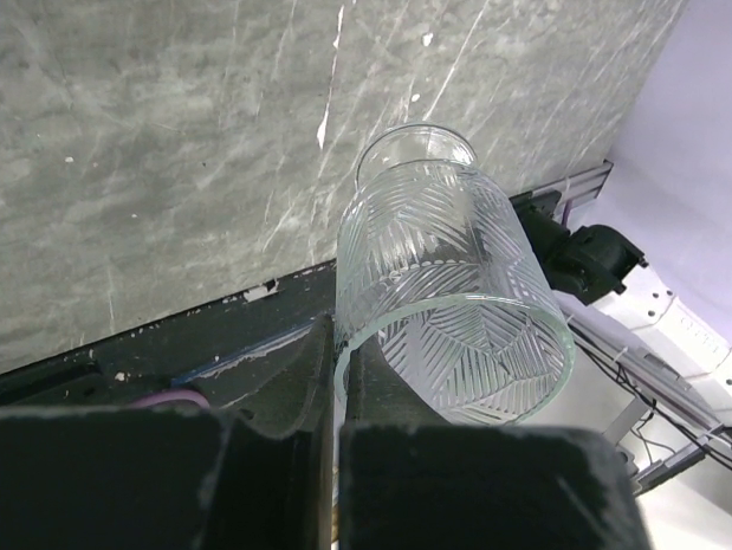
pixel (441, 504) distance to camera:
0.03 meters
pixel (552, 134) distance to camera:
0.55 meters
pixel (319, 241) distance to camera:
0.37 meters
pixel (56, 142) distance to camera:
0.20 meters
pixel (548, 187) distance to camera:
0.63 meters
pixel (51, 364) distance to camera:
0.26 meters
